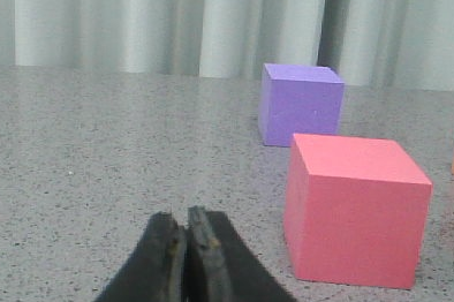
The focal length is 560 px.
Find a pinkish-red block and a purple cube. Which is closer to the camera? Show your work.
Pinkish-red block: at (360, 193), depth ≈ 28.1 cm
Purple cube: at (301, 96), depth ≈ 47.3 cm
Compare the depths: 28.1 < 47.3
Closer to the camera: pinkish-red block
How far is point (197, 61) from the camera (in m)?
0.747
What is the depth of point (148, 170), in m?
0.425
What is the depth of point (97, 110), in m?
0.560
